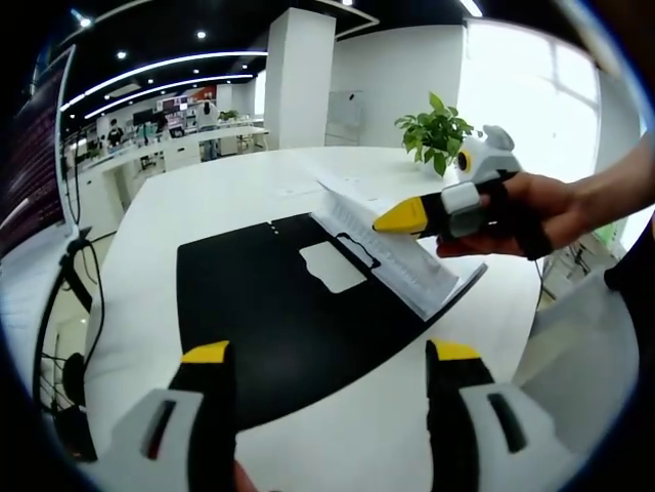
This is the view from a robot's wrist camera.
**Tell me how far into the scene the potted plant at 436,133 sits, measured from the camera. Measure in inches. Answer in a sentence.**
The camera is separated from the potted plant at 436,133 by 29.7in.

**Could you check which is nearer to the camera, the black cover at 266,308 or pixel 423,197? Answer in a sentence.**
Of the two, the black cover at 266,308 and pixel 423,197, the one nearest the camera is pixel 423,197.

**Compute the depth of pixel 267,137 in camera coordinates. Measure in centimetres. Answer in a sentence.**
The distance between the lens and pixel 267,137 is 279.7cm.

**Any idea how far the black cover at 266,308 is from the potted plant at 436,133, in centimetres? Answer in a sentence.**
As the crow flies, the black cover at 266,308 to the potted plant at 436,133 is 92.2cm.

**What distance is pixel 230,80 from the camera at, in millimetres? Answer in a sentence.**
The camera sees pixel 230,80 at a depth of 5172mm.

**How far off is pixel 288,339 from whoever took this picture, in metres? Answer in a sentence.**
Along the camera's viewing axis, pixel 288,339 is 0.215m out.

